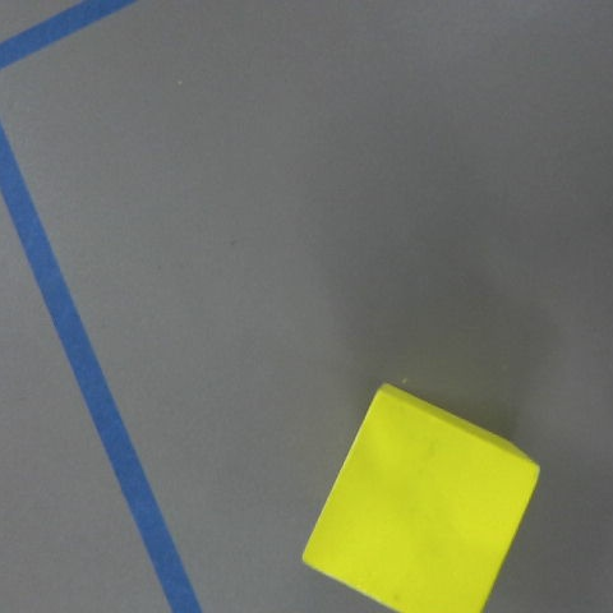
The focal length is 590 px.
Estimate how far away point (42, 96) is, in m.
0.233
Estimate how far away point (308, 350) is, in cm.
21.9
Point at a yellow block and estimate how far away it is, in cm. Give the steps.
Position in the image: (415, 526)
Edges: (340, 473), (507, 550)
Size in the image = sqrt((507 - 340)^2 + (550 - 473)^2) = 184 px
Physical size ≈ 5.3 cm
Depth = focal length * physical size / size in the image = 590 * 5.3 / 184 = 17.0 cm
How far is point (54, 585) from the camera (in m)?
0.219
